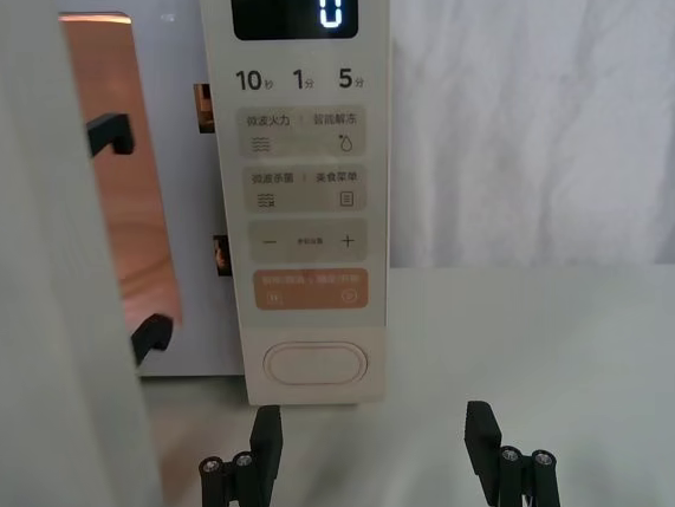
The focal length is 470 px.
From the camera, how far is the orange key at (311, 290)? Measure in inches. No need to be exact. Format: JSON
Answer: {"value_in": 10}
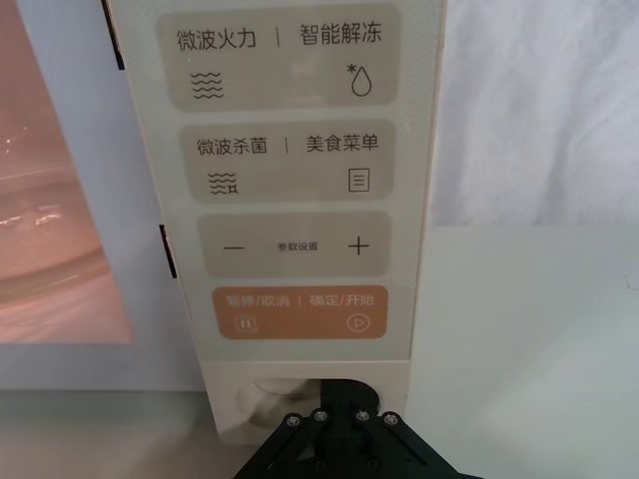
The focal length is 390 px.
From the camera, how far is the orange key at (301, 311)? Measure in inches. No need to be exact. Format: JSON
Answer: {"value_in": 5}
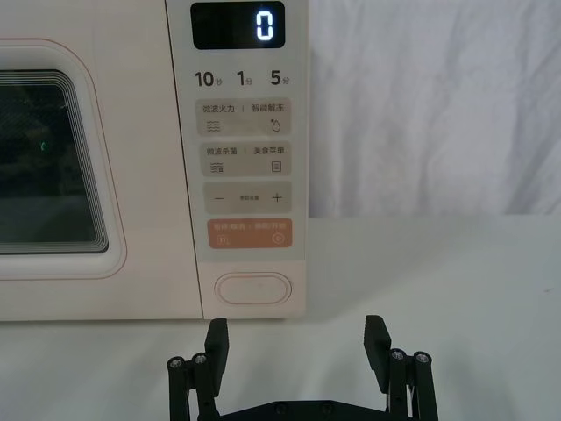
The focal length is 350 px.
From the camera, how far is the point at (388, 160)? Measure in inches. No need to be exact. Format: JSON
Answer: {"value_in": 21}
